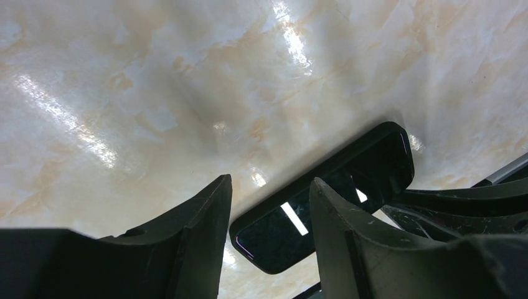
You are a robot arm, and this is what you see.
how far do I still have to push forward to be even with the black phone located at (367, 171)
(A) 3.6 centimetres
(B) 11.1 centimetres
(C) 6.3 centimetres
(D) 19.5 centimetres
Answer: (A)
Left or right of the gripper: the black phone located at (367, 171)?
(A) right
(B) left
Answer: (A)
